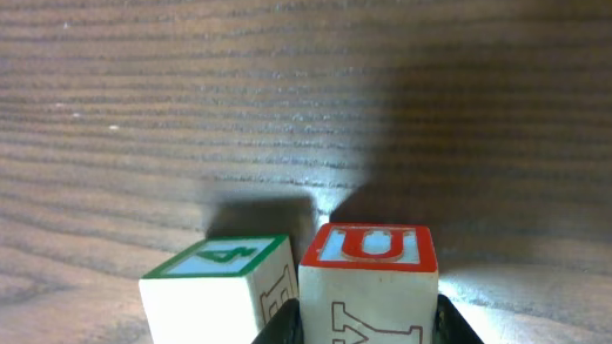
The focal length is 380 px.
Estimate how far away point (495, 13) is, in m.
0.09
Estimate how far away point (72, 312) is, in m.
0.14
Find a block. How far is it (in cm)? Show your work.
Location: (368, 269)
Edge pixels: (301, 304), (435, 309)
Span in the image = √((435 − 301)² + (309 − 304)²) = 134 px
Real span ≈ 3.0 cm
Distance = focal length × real span ÷ span in the image = 380 × 3.0 ÷ 134 = 8.5 cm
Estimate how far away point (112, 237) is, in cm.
12.7
